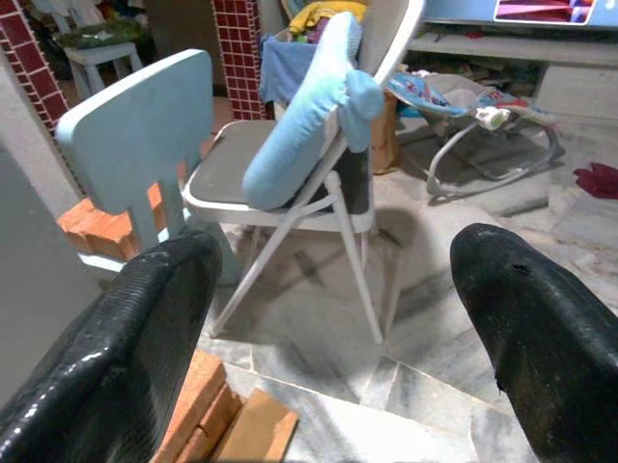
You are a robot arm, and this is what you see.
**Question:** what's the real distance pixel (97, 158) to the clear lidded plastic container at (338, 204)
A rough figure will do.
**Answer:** I'd need a view that shows the clear lidded plastic container, and this one doesn't.

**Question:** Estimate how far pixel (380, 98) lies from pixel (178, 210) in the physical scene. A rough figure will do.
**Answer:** It comes to 20 inches.

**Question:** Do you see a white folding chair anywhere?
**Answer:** Yes.

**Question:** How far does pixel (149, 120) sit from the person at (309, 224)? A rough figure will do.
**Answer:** I can't tell, because I don't see any person.

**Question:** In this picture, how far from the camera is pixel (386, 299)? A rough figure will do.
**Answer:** Looks like 41 inches.

